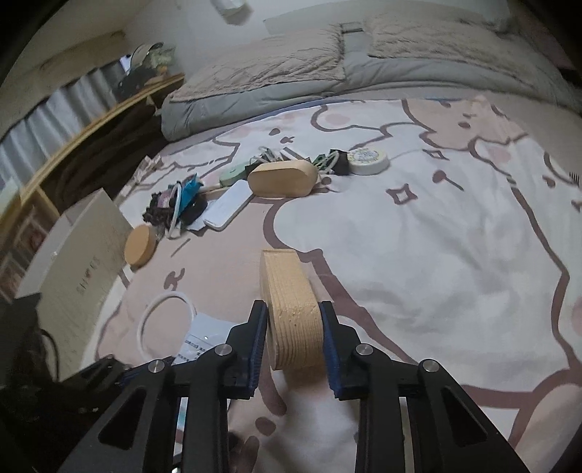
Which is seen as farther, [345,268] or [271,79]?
[271,79]

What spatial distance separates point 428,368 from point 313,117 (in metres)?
0.440

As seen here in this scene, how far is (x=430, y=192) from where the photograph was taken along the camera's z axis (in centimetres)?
18.2

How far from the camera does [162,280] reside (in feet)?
0.772

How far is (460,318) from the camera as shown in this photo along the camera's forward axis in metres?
0.110

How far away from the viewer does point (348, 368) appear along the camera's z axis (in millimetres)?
70

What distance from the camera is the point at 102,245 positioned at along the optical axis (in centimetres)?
25.7

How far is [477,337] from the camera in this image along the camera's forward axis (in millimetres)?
97

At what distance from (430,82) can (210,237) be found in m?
0.769

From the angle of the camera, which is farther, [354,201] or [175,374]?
[354,201]

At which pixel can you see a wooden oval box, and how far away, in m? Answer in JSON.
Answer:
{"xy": [289, 313], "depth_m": 0.103}

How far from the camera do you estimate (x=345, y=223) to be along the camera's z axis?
199 millimetres

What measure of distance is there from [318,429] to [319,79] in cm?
80.4

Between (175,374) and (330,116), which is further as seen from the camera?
(330,116)

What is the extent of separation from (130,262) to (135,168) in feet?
2.049

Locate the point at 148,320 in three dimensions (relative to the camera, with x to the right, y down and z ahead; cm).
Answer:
(-15.7, 7.6, 19.9)

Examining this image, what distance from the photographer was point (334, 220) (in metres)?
0.207

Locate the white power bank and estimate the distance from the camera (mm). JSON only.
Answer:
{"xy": [227, 209], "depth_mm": 273}

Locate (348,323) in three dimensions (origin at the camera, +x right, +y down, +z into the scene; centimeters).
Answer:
(3.6, 4.7, 13.9)
